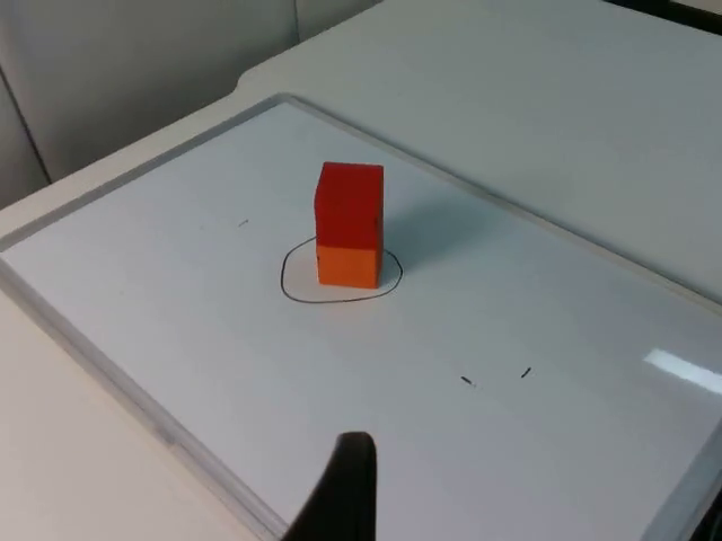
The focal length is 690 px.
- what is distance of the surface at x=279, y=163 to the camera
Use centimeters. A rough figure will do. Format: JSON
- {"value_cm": 74}
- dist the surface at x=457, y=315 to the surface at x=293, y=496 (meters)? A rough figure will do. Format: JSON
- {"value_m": 0.20}
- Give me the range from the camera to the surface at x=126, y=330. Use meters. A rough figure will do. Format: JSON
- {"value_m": 0.57}
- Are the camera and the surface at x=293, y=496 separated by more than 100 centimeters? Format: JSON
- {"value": false}
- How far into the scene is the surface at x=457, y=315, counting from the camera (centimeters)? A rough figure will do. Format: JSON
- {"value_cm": 58}
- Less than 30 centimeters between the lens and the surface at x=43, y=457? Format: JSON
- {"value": false}
